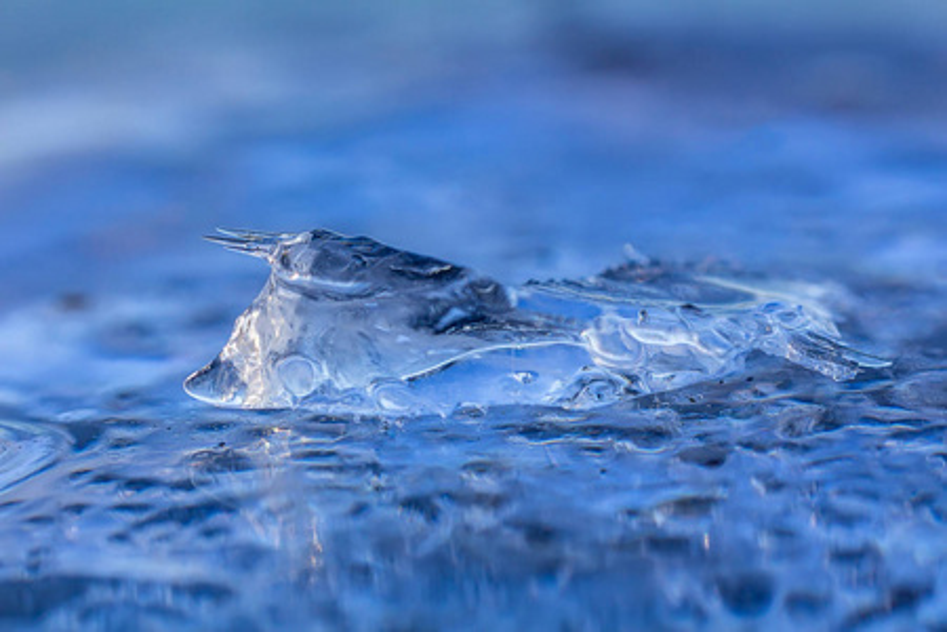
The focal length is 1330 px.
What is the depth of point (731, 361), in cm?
28.7
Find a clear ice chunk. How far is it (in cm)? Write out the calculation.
Position in the image: (495, 331)
Endpoints: (230, 338), (880, 363)
Size in pixels = sqrt((880 - 230)^2 + (363 - 338)^2) = 650 px
Actual size ≈ 14.0 cm
Depth = focal length * actual size / size in pixels = 1330 * 14.0 / 650 = 28.6 cm
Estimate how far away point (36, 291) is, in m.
0.37
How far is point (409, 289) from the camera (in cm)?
28.5
